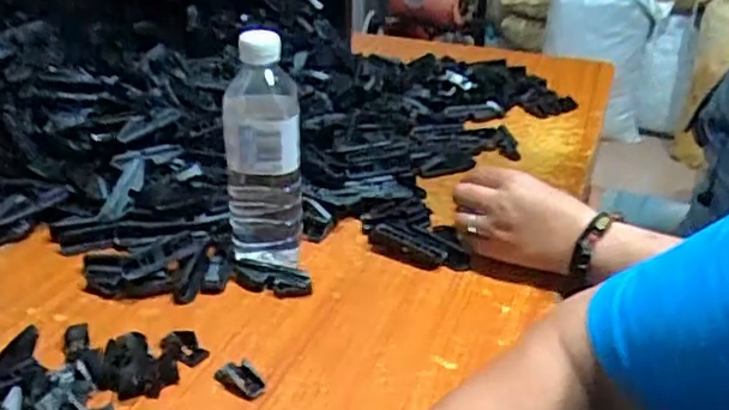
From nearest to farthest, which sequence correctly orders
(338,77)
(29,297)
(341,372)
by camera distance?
(341,372)
(29,297)
(338,77)

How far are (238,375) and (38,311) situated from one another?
202 millimetres

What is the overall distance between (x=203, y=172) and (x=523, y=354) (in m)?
0.457

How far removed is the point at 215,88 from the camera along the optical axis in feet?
2.912

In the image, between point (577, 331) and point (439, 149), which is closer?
point (577, 331)

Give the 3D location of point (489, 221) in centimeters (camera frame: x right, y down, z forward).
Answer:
(11.2, 1.4, 62.3)

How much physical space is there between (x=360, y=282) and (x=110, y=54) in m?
0.550

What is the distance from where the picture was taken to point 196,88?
88.6cm

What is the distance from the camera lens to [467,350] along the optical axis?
0.550m

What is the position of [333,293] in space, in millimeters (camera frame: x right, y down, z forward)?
(-27, 78, 616)

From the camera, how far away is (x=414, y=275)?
25.26 inches

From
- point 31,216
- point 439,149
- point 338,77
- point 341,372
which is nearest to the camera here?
point 341,372

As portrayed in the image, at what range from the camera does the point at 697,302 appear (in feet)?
0.931

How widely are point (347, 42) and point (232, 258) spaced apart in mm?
642

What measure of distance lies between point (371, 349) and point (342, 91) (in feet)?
1.566

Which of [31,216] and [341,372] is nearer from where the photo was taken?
[341,372]

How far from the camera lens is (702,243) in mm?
296

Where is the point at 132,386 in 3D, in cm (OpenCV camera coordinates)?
(-16.7, 13.1, 50.1)

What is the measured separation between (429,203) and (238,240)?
0.232 metres

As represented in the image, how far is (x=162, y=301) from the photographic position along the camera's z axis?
598 millimetres

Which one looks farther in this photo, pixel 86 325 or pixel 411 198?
pixel 411 198

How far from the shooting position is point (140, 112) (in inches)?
30.23

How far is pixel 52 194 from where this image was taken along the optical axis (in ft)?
2.336
